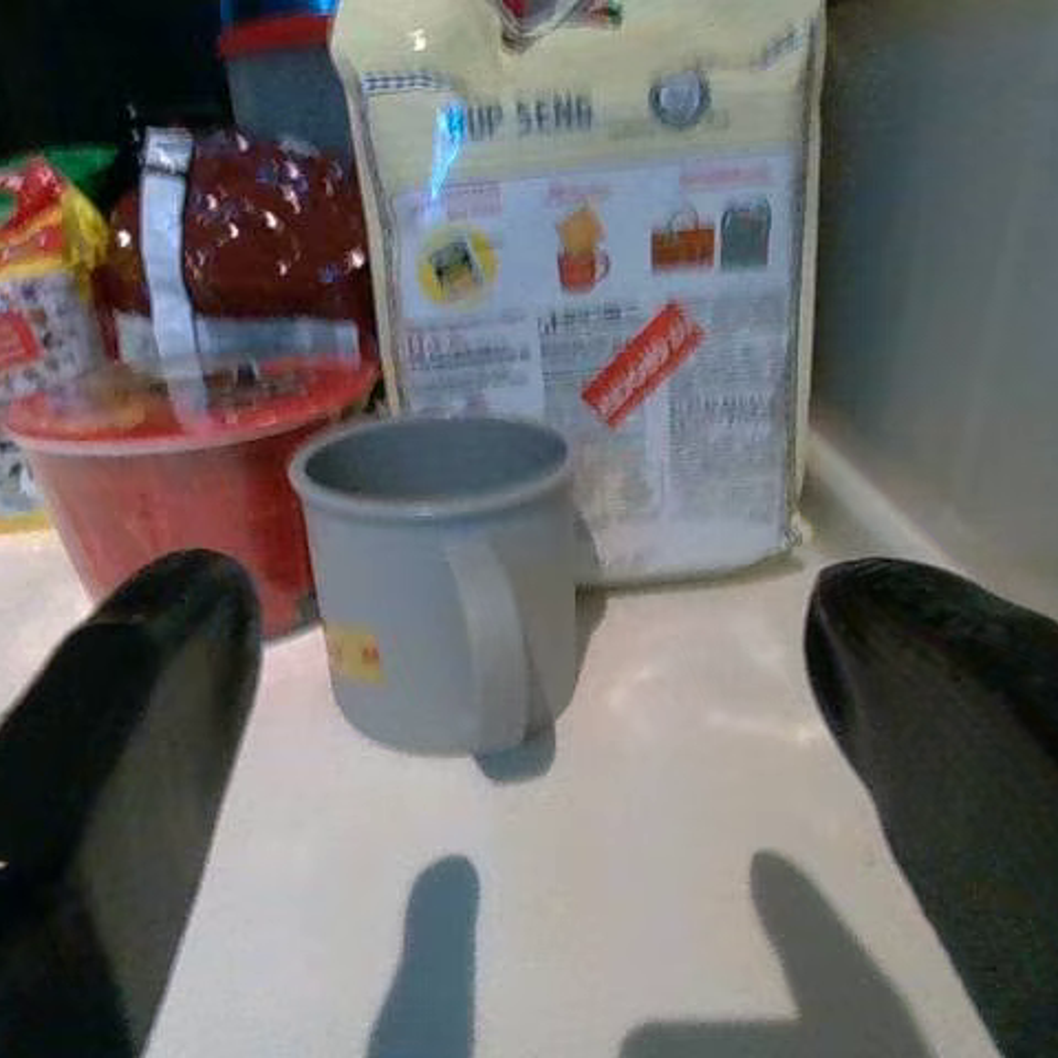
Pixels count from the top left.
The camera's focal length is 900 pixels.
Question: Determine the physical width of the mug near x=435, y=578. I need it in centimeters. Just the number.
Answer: 7.5

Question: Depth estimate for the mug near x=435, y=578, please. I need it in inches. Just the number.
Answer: 9.0

